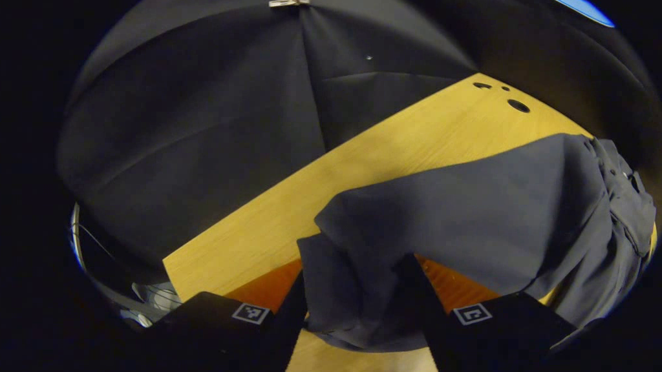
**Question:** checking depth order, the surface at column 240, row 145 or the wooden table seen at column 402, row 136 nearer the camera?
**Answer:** wooden table seen at column 402, row 136

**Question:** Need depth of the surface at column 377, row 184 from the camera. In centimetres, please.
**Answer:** 16.7

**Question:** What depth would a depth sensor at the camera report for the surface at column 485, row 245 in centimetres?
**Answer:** 11.9

